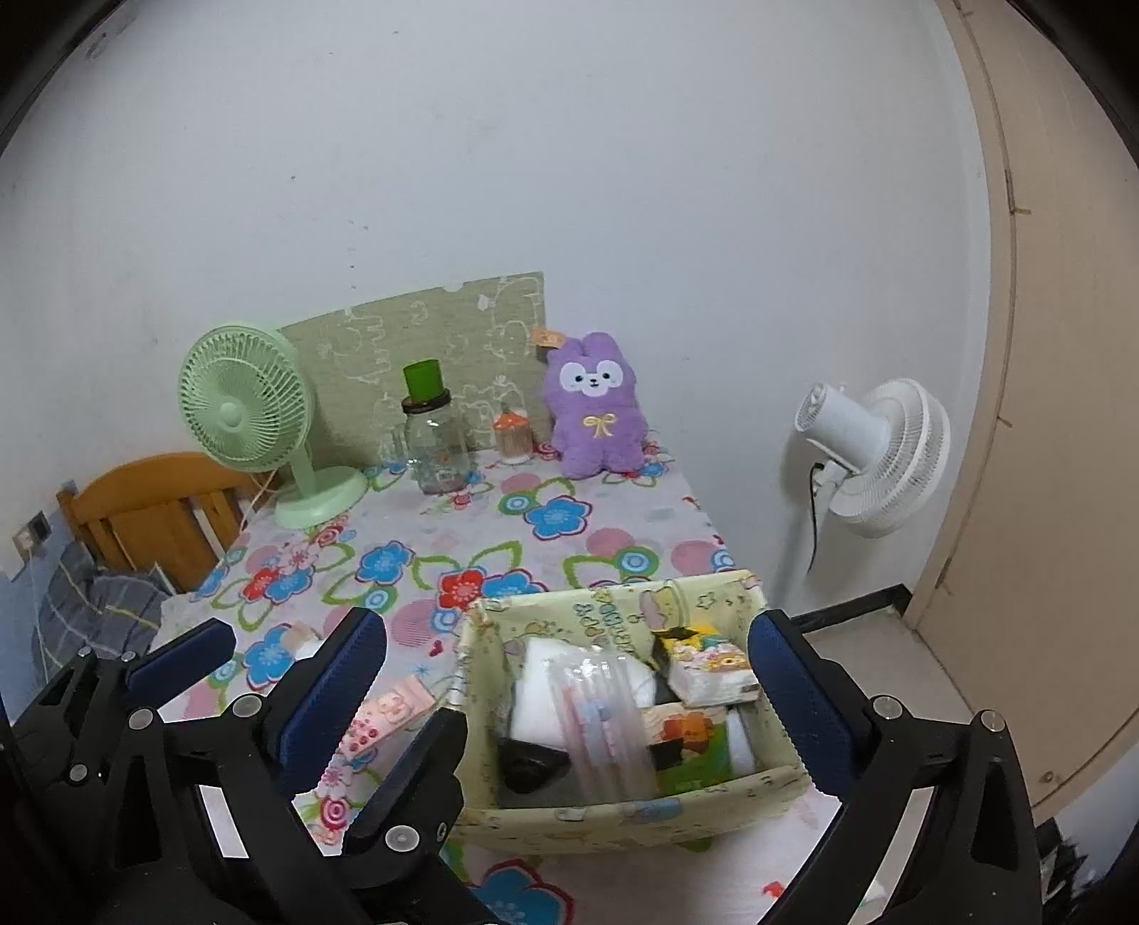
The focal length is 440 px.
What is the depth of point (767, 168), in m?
0.527
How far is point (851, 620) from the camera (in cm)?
113.7
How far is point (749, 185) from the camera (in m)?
0.545
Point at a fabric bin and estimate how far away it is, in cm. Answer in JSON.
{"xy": [618, 615], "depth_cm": 28.7}
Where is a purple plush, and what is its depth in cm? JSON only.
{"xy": [591, 383], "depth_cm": 60.2}
